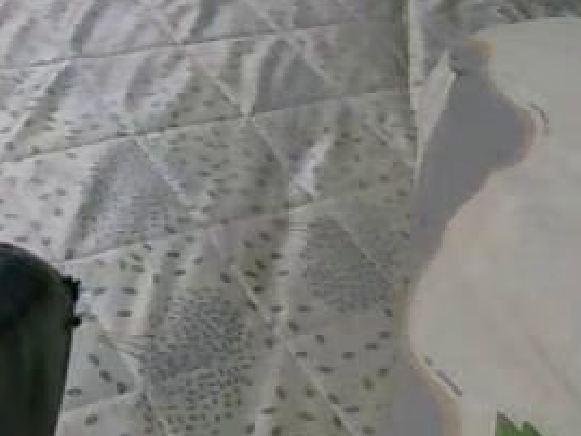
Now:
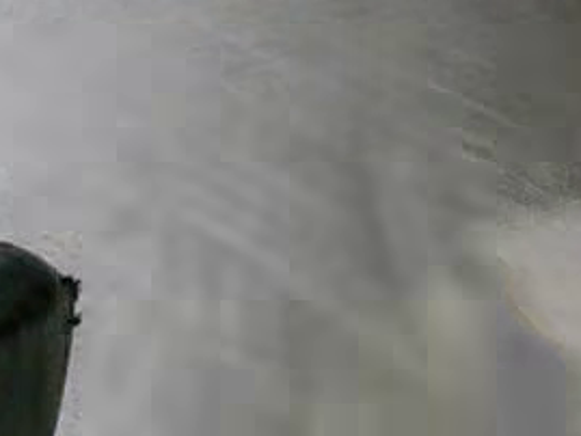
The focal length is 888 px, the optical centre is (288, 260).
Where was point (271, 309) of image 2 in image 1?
[257, 36]
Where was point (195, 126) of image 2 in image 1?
out of view
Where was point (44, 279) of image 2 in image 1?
on the gripper
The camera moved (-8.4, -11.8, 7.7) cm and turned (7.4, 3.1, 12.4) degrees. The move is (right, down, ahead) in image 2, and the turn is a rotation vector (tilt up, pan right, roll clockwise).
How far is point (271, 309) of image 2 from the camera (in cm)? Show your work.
In image 1: (257, 36)
Lens distortion: small
With the camera's turn undone = (257, 36) rotated by (-7.4, -3.1, -12.4) degrees = (176, 170)
Shift in y = 170 - 309 = -139 px
Pixels from centre = 170 - 260 = -90 px
Depth = (focal length × move down - pixels from centre × move ahead) / shift = (888 × (-11.8) - (-90) × 7.7) / (-139) = (-10478.4 - (-693)) / (-139) = -9785.4 / (-139) = 70.4 cm
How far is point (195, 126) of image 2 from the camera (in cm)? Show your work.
In image 1: out of view, so can't triangulate
Depth ≈ 91.5 cm
